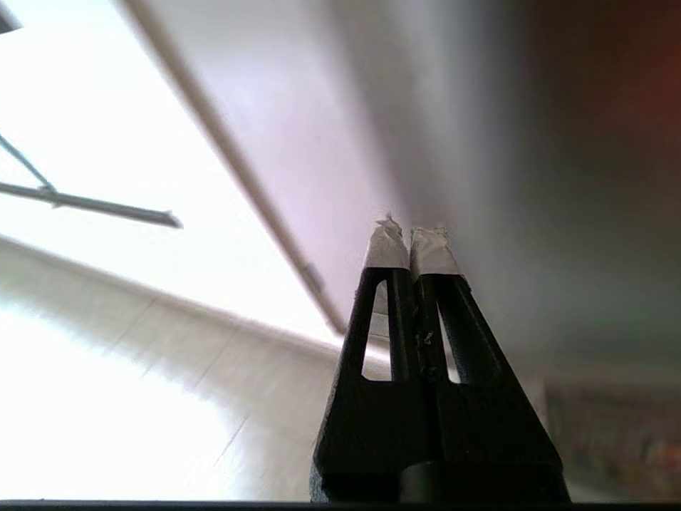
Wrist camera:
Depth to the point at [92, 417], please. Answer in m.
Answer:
1.92 m
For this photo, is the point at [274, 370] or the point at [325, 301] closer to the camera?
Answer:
The point at [325, 301]
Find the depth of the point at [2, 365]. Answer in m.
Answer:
2.40 m
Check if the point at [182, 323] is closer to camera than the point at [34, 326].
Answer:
Yes
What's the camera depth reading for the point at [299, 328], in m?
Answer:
1.59 m
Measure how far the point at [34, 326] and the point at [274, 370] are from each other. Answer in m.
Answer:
1.59 m
